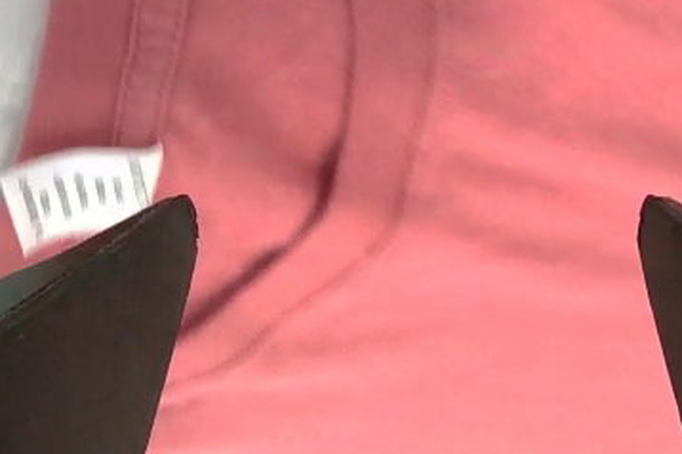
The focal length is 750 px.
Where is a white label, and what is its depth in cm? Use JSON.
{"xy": [80, 193], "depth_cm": 16.8}
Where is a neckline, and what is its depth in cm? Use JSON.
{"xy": [362, 20], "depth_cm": 17.5}
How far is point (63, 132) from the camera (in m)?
0.164
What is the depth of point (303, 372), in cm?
22.3
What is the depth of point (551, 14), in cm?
18.8
